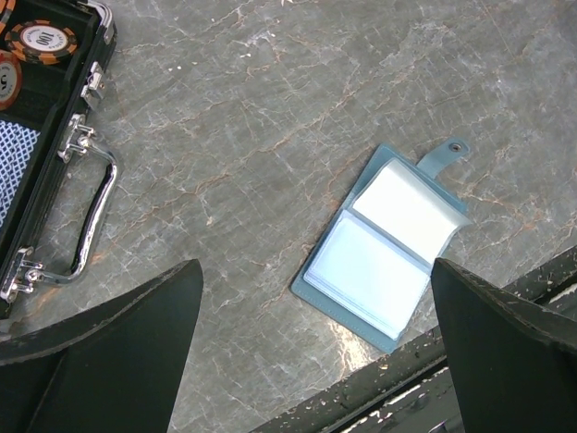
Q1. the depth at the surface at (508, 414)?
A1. 3.4 inches

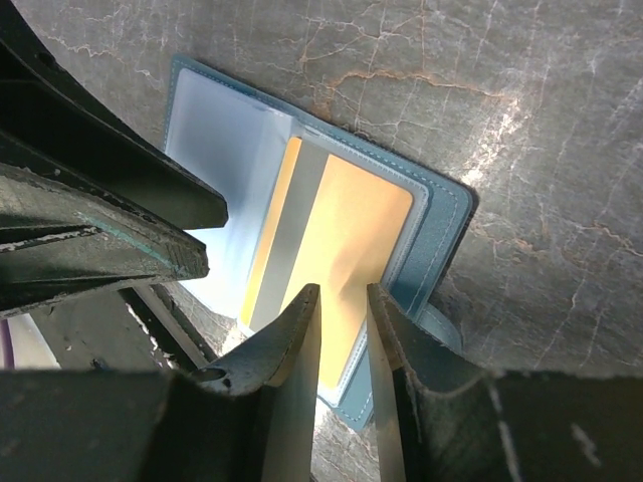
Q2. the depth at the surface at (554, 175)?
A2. 4.6 inches

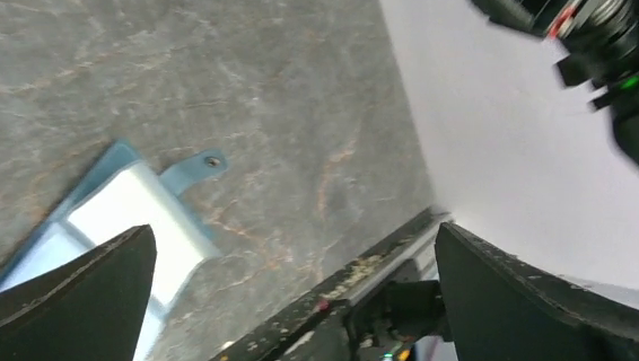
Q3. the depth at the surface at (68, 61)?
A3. 12.2 inches

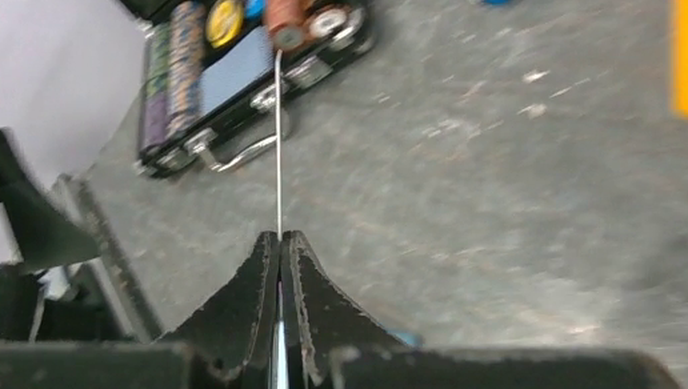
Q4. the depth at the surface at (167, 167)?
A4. 22.7 inches

